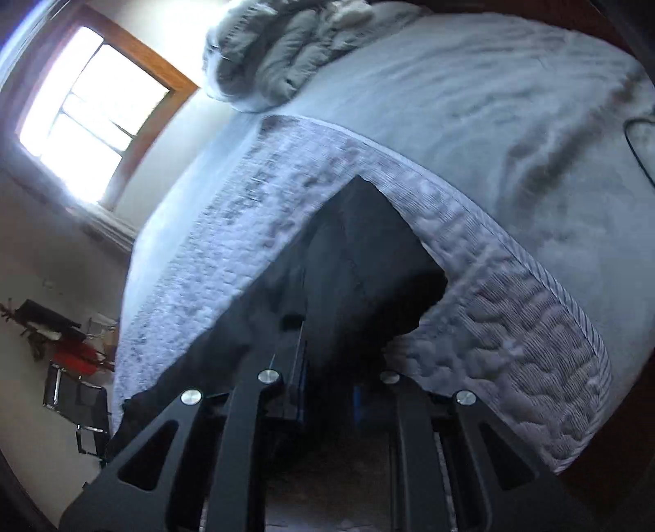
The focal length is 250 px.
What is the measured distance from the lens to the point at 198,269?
1.583 ft

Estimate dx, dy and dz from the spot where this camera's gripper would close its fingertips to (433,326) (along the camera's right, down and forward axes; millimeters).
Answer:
(73, 4, 37)

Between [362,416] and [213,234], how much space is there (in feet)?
1.777

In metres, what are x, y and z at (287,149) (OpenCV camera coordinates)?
(-0.083, -0.237, 0.452)

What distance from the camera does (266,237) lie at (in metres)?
0.338

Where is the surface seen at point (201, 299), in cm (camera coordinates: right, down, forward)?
(-22.6, 5.2, 40.3)

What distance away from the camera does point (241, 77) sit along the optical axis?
0.646 metres

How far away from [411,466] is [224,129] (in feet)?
4.858

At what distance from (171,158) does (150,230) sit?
819 millimetres

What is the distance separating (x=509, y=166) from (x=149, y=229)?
5.518ft

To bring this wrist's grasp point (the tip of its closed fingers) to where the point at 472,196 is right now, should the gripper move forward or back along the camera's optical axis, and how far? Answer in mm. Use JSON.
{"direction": "forward", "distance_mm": 49}

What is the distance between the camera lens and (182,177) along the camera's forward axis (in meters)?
1.305

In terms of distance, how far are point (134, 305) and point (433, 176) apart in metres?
1.165

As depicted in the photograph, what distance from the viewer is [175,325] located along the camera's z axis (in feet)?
1.462

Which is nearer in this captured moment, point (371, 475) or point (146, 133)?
point (371, 475)

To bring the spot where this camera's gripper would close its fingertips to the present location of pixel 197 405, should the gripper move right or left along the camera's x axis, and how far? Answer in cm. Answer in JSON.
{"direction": "left", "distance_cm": 3.9}

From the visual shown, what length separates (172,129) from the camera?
1493 mm

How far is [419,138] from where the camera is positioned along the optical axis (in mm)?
246

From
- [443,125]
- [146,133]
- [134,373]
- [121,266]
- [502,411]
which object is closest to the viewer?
[502,411]

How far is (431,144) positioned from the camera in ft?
0.757

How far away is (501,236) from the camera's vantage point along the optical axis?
0.506 ft

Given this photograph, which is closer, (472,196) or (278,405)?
(278,405)

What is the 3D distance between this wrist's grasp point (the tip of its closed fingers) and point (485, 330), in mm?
103

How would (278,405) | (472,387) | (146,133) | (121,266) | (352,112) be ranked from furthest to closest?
1. (121,266)
2. (146,133)
3. (352,112)
4. (472,387)
5. (278,405)

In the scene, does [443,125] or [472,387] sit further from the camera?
[443,125]

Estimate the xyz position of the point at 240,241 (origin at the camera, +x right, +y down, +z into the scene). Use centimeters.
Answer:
(-14.3, -4.5, 39.0)

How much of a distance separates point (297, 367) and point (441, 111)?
12.62 inches
